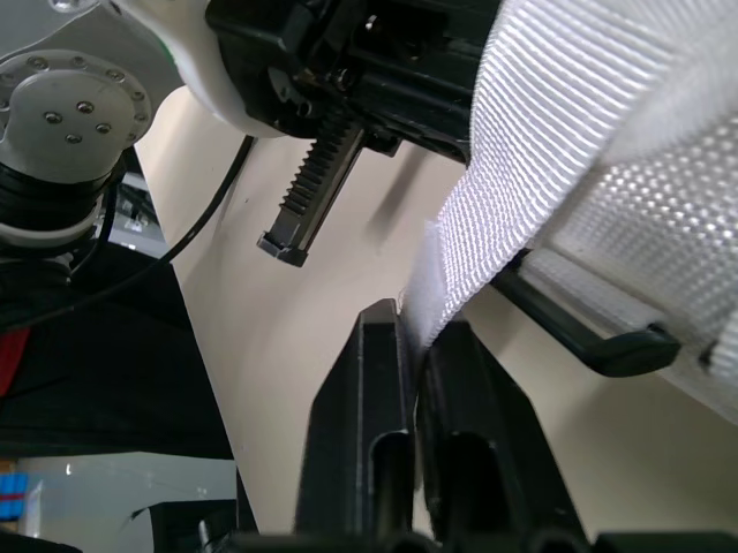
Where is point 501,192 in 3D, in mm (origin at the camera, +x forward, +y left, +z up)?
(68, -20, 13)

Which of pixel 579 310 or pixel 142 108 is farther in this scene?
pixel 142 108

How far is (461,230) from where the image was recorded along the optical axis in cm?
7.3

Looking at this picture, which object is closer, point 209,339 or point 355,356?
point 355,356

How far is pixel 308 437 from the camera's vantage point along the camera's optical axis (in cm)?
6.4

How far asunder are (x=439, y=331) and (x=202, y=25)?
0.085 meters

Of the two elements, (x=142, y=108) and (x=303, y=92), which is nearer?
(x=303, y=92)

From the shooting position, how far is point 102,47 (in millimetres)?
145

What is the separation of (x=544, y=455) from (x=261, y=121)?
0.103 m

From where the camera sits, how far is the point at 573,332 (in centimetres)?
6.4

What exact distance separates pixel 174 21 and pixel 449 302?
0.279 feet

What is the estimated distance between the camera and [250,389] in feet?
0.608

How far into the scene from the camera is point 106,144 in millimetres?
177

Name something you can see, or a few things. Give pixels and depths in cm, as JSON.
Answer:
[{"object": "loose white woven strap", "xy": [519, 163], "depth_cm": 6.5}]

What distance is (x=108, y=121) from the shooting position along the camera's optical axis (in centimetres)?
16.8

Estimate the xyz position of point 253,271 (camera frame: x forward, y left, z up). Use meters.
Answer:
(0.204, 0.054, 0.004)

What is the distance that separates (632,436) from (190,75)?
124 millimetres

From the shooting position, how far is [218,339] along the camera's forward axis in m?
0.216
